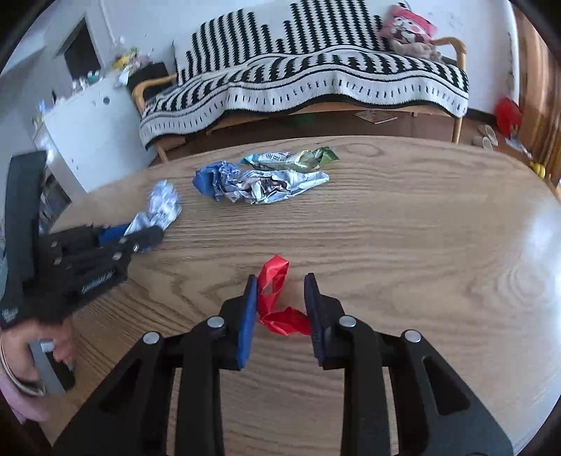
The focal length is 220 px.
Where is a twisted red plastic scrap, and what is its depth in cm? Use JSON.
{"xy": [287, 322], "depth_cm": 11.1}
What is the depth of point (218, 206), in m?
0.21
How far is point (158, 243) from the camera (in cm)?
17.7
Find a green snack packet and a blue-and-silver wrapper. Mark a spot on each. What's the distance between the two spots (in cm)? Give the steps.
Green snack packet: at (306, 160), depth ≈ 19.9 cm
Blue-and-silver wrapper: at (217, 179), depth ≈ 18.8 cm
Gap across the image ≈ 8.6 cm
Depth gap = 19.9 − 18.8 = 1.1 cm
Total distance = √(gap across the image² + depth gap²) = √(8.6² + 1.1²) = 8.7 cm
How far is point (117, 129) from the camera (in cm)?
112.4
